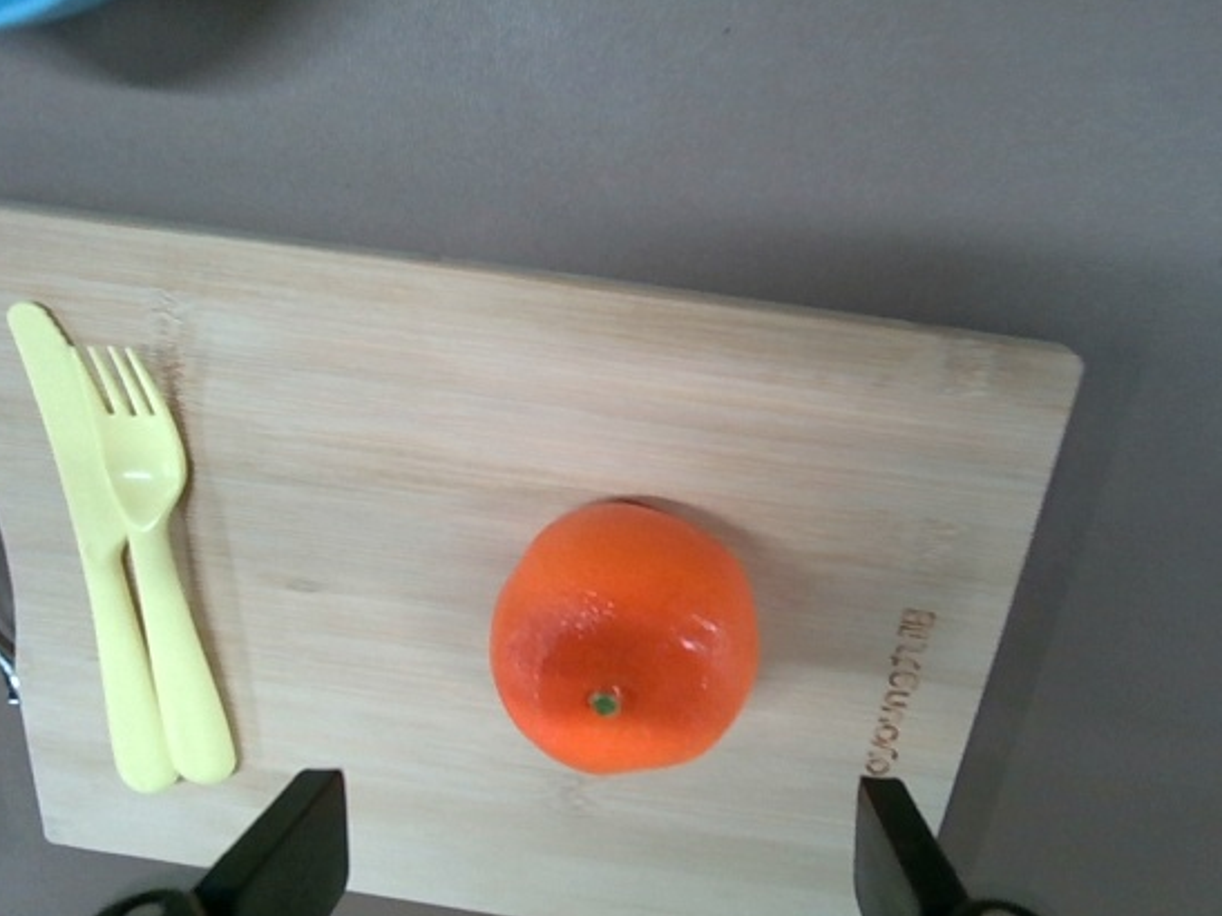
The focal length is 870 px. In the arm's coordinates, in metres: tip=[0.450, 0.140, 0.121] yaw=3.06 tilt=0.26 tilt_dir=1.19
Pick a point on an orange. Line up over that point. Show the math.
Orange: at (622, 626)
Going straight down, the gripper lands at: (633, 666)
Offset right in the picture ≈ -0.002 m
Offset up in the picture ≈ 0.011 m
Picture right, in the arm's axes = (cos(yaw), sin(yaw)) = (cos(3.06), sin(3.06)) = (-0.997, 0.082)
Picture up, in the arm's axes = (-sin(yaw), cos(yaw)) = (-0.082, -0.997)
Move = offset right × picture right + offset up × picture up = -0.002 × (-0.997, 0.082) + 0.011 × (-0.082, -0.997) = (0.001, -0.011) m
New position = tip + move = (0.450, 0.140) + (0.001, -0.011) = (0.451, 0.129) m
Distance to move = √(0.001² + (-0.011)²) = 0.011 m
Lined up to begin with (within 0.02 m)? 0.011 < 0.02, so yes
